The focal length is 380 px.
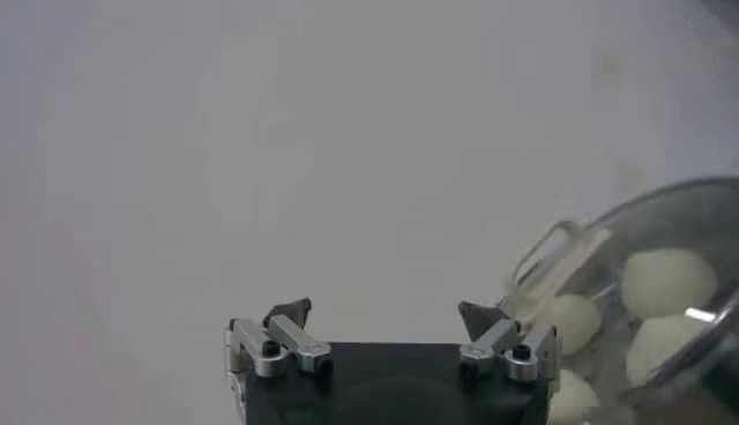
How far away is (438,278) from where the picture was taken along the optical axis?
66.5 cm

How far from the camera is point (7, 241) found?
1.974ft

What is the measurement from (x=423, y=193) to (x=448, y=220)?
0.07m

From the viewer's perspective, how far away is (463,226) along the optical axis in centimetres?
67.6

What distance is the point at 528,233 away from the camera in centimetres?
68.3

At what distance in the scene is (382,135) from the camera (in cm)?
67.9

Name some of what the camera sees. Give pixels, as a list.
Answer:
- covered steamer [692, 207]

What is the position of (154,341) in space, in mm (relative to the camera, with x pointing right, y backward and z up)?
(-354, -614, -207)

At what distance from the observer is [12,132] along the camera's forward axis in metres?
0.62

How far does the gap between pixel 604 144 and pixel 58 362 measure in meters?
1.01

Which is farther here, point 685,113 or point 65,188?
point 685,113

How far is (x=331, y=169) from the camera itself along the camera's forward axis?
666 mm

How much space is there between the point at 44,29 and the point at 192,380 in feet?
2.10

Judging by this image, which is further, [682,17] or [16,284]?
[682,17]

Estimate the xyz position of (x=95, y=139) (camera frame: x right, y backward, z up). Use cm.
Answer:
(-46.1, -62.8, 12.5)

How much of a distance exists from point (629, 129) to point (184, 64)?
0.82 metres

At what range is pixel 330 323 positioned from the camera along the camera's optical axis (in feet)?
2.11
